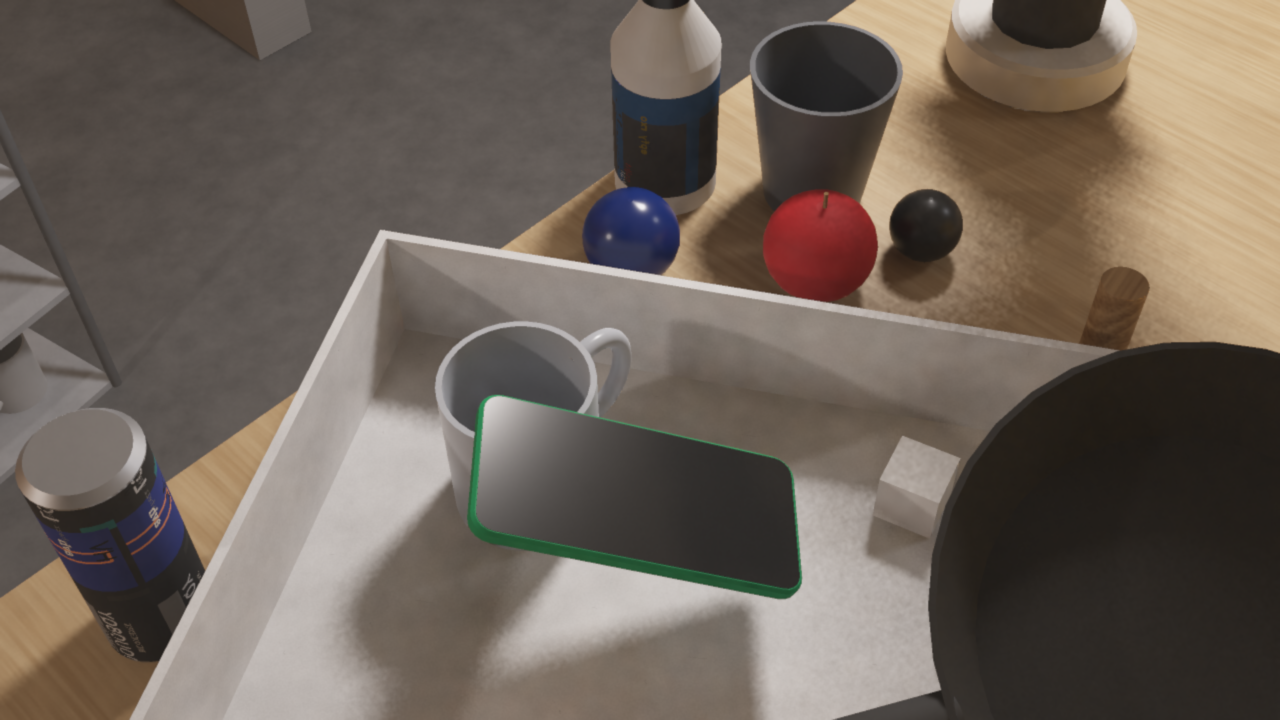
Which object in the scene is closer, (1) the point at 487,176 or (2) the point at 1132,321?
(2) the point at 1132,321

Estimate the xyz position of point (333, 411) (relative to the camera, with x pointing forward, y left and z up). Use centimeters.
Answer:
(72.2, 15.6, -2.6)

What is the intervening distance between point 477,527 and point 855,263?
0.971 ft

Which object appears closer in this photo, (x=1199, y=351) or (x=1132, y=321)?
(x=1199, y=351)

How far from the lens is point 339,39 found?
2.454m

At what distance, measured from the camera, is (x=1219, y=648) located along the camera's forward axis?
582 mm

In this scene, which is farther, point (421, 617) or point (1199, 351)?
point (421, 617)

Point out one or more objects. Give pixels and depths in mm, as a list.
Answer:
- cup (827, 84): 864 mm
- ball (631, 232): 791 mm

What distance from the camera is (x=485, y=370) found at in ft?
2.322

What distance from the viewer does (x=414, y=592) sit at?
27.33 inches

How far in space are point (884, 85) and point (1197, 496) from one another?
329mm

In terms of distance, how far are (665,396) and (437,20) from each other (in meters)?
1.858

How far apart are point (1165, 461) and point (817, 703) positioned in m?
0.189

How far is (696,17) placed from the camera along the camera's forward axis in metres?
0.791

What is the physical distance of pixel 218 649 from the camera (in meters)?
0.633

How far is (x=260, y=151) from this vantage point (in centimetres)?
226.4

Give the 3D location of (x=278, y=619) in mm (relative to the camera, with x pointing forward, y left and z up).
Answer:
(685, 175, -125)

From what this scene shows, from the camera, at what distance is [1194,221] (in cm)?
86.3
